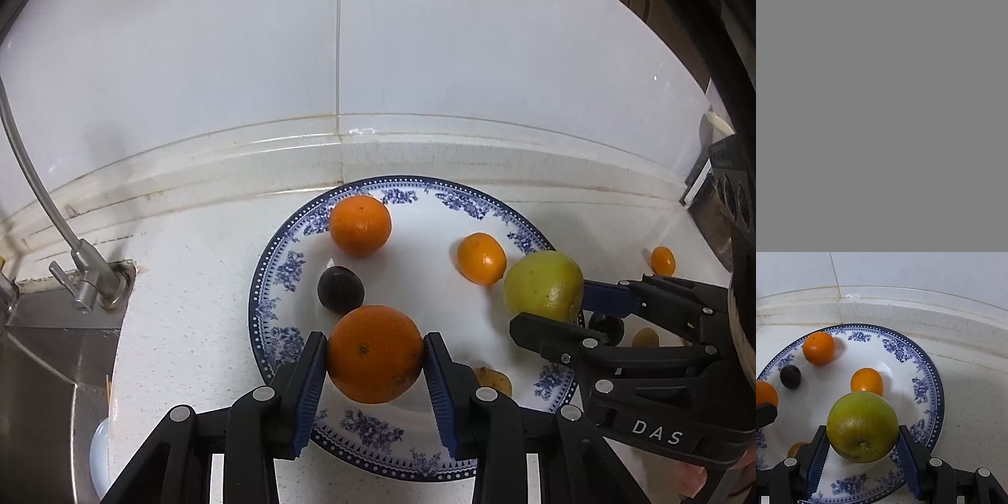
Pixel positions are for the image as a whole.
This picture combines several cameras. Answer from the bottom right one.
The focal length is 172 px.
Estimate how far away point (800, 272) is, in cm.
21.1
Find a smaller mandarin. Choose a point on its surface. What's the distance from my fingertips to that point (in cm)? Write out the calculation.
Where the fingertips would meet: pixel (864, 429), depth ≈ 12.9 cm
Smaller mandarin: pixel (866, 381), depth ≈ 15.2 cm
Ahead = object depth - fingertip depth = 15.2 - 12.9 = 2.3 cm
Right of the fingertips ≈ 0.2 cm
Down from the fingertips ≈ -3.7 cm
Distance = sqrt(ahead^2 + right^2 + down^2) = sqrt(2.3^2 + 0.2^2 + (-3.7)^2) = 4.4 cm
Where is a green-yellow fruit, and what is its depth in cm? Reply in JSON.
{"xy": [863, 426], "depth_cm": 9.6}
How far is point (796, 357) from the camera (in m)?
0.217
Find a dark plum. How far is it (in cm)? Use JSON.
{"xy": [790, 376], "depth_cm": 18.2}
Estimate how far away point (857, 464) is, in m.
0.130
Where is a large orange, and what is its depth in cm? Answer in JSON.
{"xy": [758, 394], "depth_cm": 13.5}
